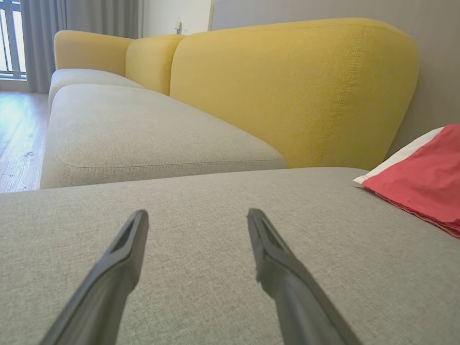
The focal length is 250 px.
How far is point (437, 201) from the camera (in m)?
0.303
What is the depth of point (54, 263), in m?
0.161
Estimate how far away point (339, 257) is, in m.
0.200
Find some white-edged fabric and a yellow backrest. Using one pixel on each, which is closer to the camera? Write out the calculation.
White-edged fabric: pixel (417, 143), depth ≈ 36.4 cm
Yellow backrest: pixel (307, 81), depth ≈ 62.9 cm
Comparison: 36.4 < 62.9
Closer to the camera: white-edged fabric
